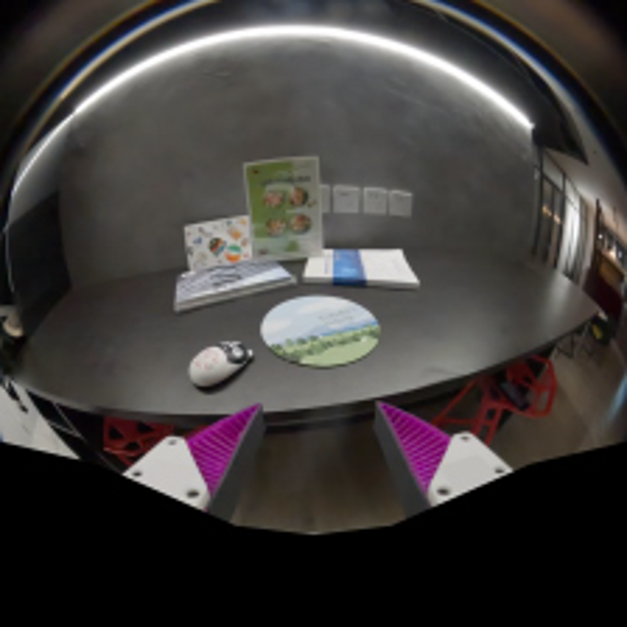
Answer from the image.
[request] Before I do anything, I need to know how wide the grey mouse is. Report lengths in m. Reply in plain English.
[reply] I'd estimate 0.057 m.
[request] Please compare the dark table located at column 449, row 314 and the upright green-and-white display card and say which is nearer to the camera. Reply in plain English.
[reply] The dark table is nearer the lens.
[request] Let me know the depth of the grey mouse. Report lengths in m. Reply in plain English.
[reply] Looks like 0.324 m.
